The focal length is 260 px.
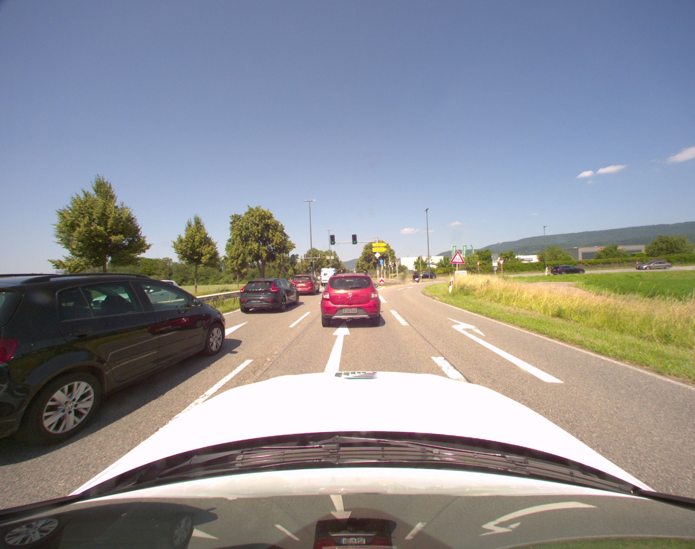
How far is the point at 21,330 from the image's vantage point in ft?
7.32

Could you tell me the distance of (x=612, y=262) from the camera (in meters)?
56.0

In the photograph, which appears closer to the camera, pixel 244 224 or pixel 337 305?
pixel 337 305

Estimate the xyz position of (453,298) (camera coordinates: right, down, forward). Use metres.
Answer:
(5.42, 1.34, 13.90)

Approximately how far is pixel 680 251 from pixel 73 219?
322 feet

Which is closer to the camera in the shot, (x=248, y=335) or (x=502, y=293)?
(x=248, y=335)

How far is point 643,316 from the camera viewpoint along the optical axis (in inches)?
264

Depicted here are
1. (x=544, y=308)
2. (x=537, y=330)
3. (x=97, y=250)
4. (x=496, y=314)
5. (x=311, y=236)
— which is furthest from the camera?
(x=311, y=236)

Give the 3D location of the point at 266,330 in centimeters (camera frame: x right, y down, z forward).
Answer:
(-242, 158, 729)

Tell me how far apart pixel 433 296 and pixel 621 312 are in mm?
8021

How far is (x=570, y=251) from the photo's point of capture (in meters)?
61.3

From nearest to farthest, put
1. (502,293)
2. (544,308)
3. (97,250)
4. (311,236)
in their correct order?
1. (544,308)
2. (502,293)
3. (97,250)
4. (311,236)

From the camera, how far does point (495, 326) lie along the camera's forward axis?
711 cm

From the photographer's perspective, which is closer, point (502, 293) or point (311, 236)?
point (502, 293)

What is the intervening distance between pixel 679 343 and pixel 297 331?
8.36m

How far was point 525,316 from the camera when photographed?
8454mm

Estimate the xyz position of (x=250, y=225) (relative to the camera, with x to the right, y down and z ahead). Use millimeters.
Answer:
(-20670, -9601, 52862)

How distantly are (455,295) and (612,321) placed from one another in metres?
7.37

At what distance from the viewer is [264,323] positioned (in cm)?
831

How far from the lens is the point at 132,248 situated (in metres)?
22.7

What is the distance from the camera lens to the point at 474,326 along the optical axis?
279 inches

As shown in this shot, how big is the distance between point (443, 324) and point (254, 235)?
5261 centimetres

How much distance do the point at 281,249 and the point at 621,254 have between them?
76.2 meters
